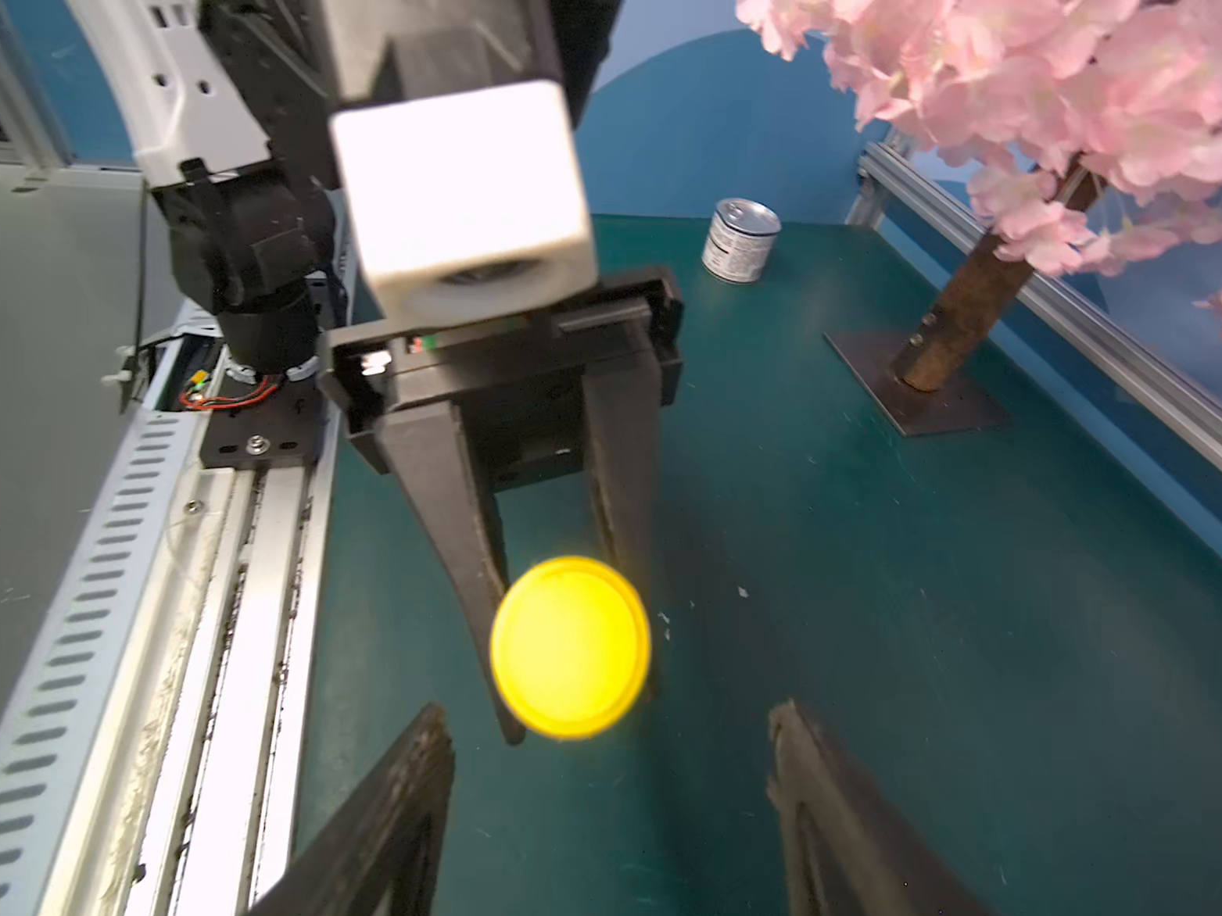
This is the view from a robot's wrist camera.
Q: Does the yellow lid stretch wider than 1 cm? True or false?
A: True.
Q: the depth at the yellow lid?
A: Roughly 10.7 cm.
